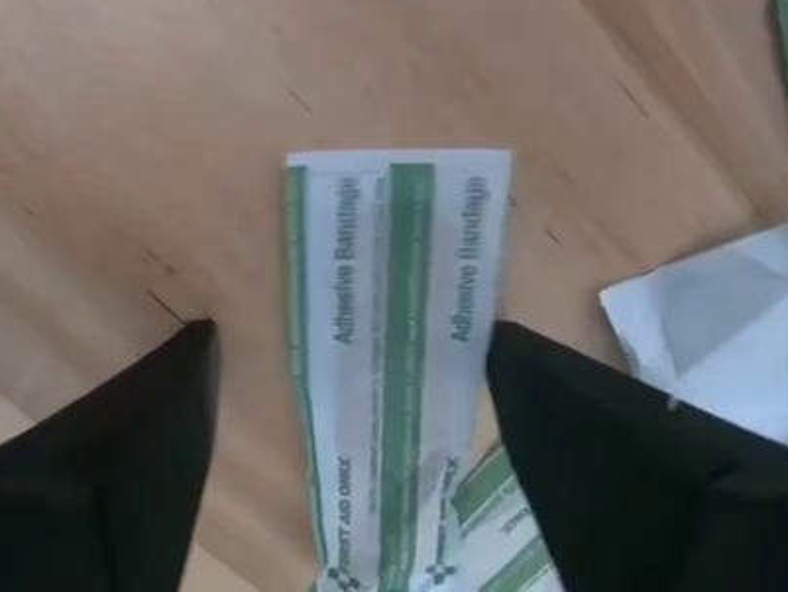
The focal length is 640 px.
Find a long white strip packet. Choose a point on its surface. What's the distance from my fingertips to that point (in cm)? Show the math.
Where the fingertips would meet: pixel (361, 355), depth ≈ 11.0 cm
Long white strip packet: pixel (395, 211), depth ≈ 9.6 cm
Ahead = object depth − fingertip depth = 9.6 − 11.0 = -1.4 cm
Right of the fingertips ≈ 0.4 cm
Down from the fingertips ≈ -2.4 cm
Distance = √(ahead² + right² + down²) = √((-1.4)² + 0.4² + (-2.4)²) = 2.8 cm
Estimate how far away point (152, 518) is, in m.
0.075
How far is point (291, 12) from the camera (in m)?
0.086
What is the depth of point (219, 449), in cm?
11.2
